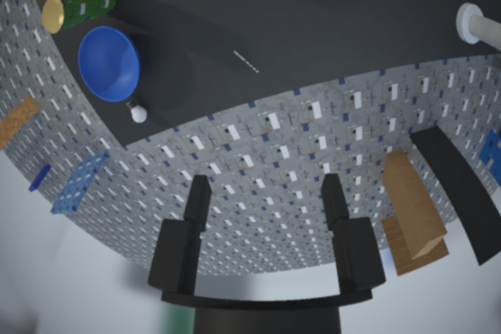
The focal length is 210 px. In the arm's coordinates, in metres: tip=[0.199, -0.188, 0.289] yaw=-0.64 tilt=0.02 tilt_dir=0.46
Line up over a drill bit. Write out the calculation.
Drill bit: pixel (245, 60)
Going straight down, the gripper lands at: (262, 60)
Offset right in the image ≈ -0.029 m
Offset up in the image ≈ 0.001 m
Image right, in the arm's axes = (cos(yaw), sin(yaw)) = (cos(-0.64), sin(-0.64)) = (0.802, -0.597)
Image up, in the arm's axes = (-sin(yaw), cos(yaw)) = (0.597, 0.802)
Move = offset right × image right + offset up × image up = -0.029 × (0.802, -0.597) + 0.001 × (0.597, 0.802) = (-0.023, 0.018) m
Target = tip + move = (0.199, -0.188) + (-0.023, 0.018) = (0.176, -0.170) m
Length of the move = √((-0.023)² + 0.018²) = 0.029 m
Already lined up (within 0.02 m)? 0.029 ≥ 0.02, so no
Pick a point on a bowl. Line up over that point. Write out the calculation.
Bowl: pixel (109, 63)
Going straight down, the gripper lands at: (262, 60)
Offset right in the image ≈ -0.298 m
Offset up in the image ≈ 0.034 m
Image right, in the arm's axes = (cos(yaw), sin(yaw)) = (cos(-0.64), sin(-0.64)) = (0.802, -0.597)
Image up, in the arm's axes = (-sin(yaw), cos(yaw)) = (0.597, 0.802)
Move = offset right × image right + offset up × image up = -0.298 × (0.802, -0.597) + 0.034 × (0.597, 0.802) = (-0.219, 0.205) m
Target = tip + move = (0.199, -0.188) + (-0.219, 0.205) = (-0.020, 0.017) m
Length of the move = √((-0.219)² + 0.205²) = 0.300 m
Already lined up (within 0.02 m)? 0.300 ≥ 0.02, so no
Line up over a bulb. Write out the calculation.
Bulb: pixel (137, 111)
Going straight down, the gripper lands at: (262, 60)
Offset right in the image ≈ -0.251 m
Offset up in the image ≈ -0.071 m
Image right, in the arm's axes = (cos(yaw), sin(yaw)) = (cos(-0.64), sin(-0.64)) = (0.802, -0.597)
Image up, in the arm's axes = (-sin(yaw), cos(yaw)) = (0.597, 0.802)
Move = offset right × image right + offset up × image up = -0.251 × (0.802, -0.597) + (-0.071) × (0.597, 0.802) = (-0.244, 0.093) m
Target = tip + move = (0.199, -0.188) + (-0.244, 0.093) = (-0.045, -0.095) m
Length of the move = √((-0.244)² + 0.093²) = 0.261 m
Already lined up (within 0.02 m)? 0.261 ≥ 0.02, so no
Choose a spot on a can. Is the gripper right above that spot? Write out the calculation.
Can: pixel (79, 11)
Going straight down, the gripper lands at: (262, 60)
Offset right in the image ≈ -0.249 m
Offset up in the image ≈ 0.145 m
Image right, in the arm's axes = (cos(yaw), sin(yaw)) = (cos(-0.64), sin(-0.64)) = (0.802, -0.597)
Image up, in the arm's axes = (-sin(yaw), cos(yaw)) = (0.597, 0.802)
Move = offset right × image right + offset up × image up = -0.249 × (0.802, -0.597) + 0.145 × (0.597, 0.802) = (-0.113, 0.265) m
Target = tip + move = (0.199, -0.188) + (-0.113, 0.265) = (0.086, 0.077) m
Length of the move = √((-0.113)² + 0.265²) = 0.288 m
Lined up (within 0.02 m)? 0.288 ≥ 0.02, so no
